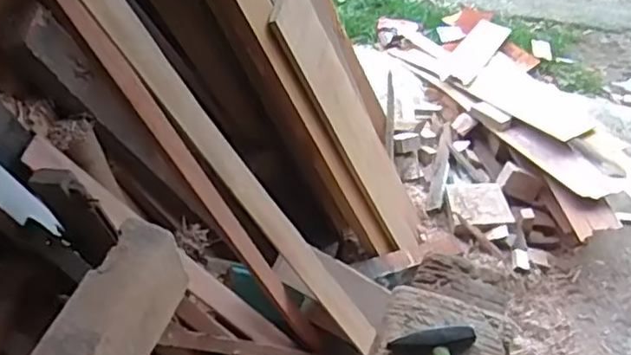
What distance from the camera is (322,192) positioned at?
130.6 cm

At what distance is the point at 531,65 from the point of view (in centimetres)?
196.9

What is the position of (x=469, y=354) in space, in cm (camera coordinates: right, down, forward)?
(16.0, 18.4, 67.2)

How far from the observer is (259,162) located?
1.358 meters

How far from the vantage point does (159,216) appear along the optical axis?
1.124 meters

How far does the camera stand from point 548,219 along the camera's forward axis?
59.97 inches

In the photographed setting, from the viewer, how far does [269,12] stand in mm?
1038

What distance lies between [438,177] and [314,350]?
637 mm

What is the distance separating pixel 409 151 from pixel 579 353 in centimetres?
60.5

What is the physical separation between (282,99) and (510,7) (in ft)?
4.796

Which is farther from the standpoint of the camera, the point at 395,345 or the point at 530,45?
the point at 530,45

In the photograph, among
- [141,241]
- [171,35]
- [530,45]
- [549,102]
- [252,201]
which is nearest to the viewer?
[141,241]

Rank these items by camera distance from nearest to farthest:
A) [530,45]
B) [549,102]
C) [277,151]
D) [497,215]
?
1. [277,151]
2. [497,215]
3. [549,102]
4. [530,45]

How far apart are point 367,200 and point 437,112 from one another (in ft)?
1.945

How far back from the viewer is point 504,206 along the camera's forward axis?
1.532 m

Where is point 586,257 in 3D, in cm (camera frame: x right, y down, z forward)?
(63.4, 18.7, 150.4)

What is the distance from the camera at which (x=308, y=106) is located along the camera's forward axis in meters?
1.124

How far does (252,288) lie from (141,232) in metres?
0.407

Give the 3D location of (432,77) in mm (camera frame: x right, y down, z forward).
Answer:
(335, -288, 1853)

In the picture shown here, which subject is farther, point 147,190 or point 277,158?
point 277,158

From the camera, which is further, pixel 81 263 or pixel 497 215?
pixel 497 215

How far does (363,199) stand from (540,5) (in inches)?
53.28

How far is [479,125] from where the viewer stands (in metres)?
1.713
